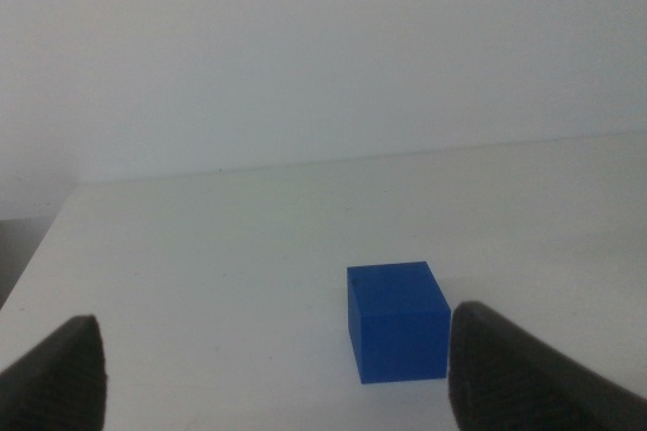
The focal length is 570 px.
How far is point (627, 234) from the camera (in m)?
0.47
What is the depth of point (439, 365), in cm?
34.1
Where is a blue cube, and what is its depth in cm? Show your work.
Pixel: (398, 310)
Edges: (395, 264), (403, 380)
Span in pixels = √((403 - 395)² + (380 - 264)²) = 116 px
True span ≈ 7.0 cm
Depth = focal length × true span / span in pixels = 570 × 7.0 / 116 = 34.4 cm
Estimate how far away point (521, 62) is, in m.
0.61
